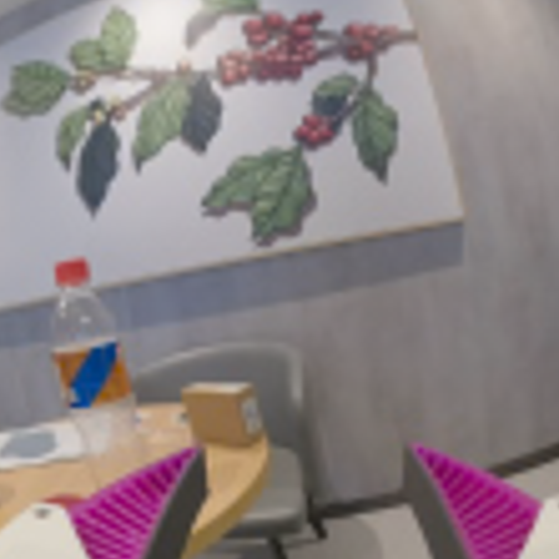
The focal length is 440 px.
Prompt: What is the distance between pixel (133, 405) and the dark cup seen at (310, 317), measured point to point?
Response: dark cup not visible

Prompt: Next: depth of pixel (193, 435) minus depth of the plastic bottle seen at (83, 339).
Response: 24.3 centimetres

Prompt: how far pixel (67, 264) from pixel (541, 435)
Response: 185.0 centimetres

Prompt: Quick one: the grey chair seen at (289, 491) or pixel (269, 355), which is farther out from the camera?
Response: pixel (269, 355)

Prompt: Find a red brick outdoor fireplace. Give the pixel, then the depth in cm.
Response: no red brick outdoor fireplace visible

